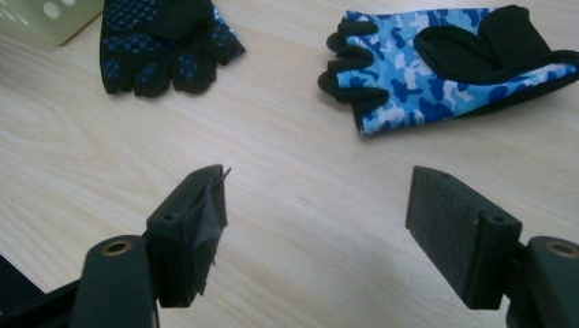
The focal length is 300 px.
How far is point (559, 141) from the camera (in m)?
0.145
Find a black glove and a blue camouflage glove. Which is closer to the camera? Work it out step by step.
Black glove: at (160, 44), depth ≈ 19.5 cm
Blue camouflage glove: at (437, 64), depth ≈ 15.4 cm
Depths: 15.4 < 19.5
Answer: blue camouflage glove
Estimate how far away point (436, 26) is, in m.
0.166
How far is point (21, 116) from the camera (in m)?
0.187
